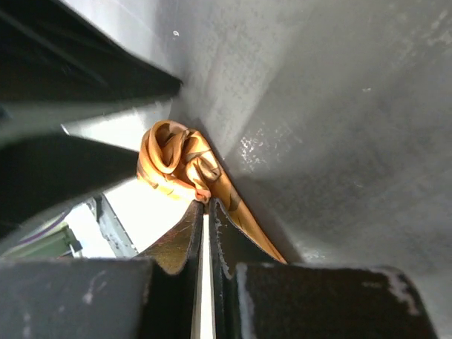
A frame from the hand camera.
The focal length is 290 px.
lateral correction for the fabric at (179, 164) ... Left
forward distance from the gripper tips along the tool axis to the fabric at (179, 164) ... 1.2 centimetres
